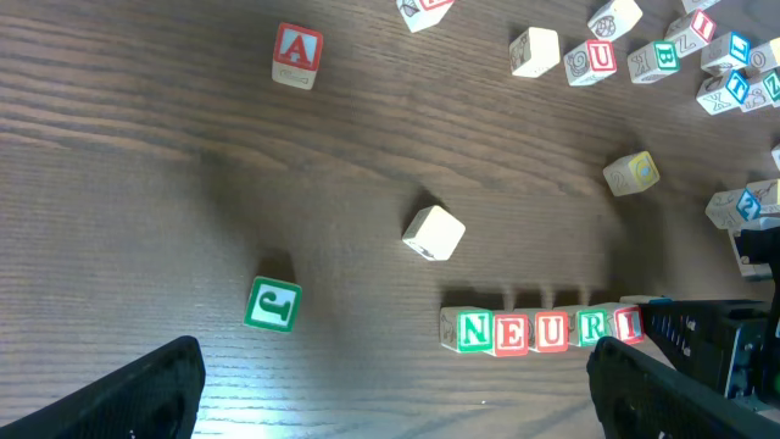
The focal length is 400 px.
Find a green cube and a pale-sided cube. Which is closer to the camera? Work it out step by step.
Green cube: pixel (274, 298), depth: about 24.8 cm
Pale-sided cube: pixel (534, 49), depth: about 33.4 cm
Comparison: 24.8 < 33.4
Answer: green cube
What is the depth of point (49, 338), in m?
0.23
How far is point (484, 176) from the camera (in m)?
0.34
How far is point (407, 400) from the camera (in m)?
0.30
